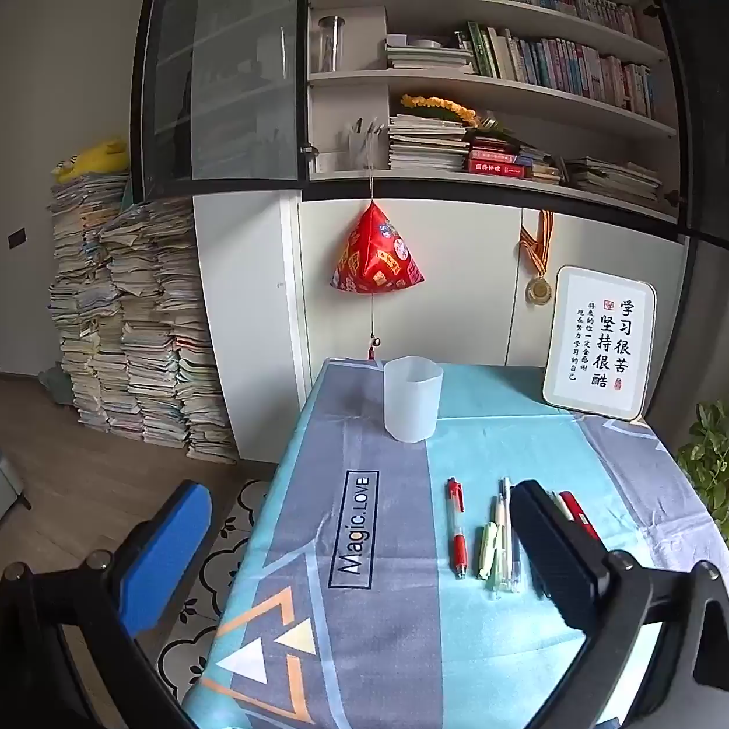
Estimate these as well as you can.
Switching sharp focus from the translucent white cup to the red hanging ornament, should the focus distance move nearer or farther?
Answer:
farther
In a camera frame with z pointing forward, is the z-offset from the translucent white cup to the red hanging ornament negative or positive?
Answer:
positive
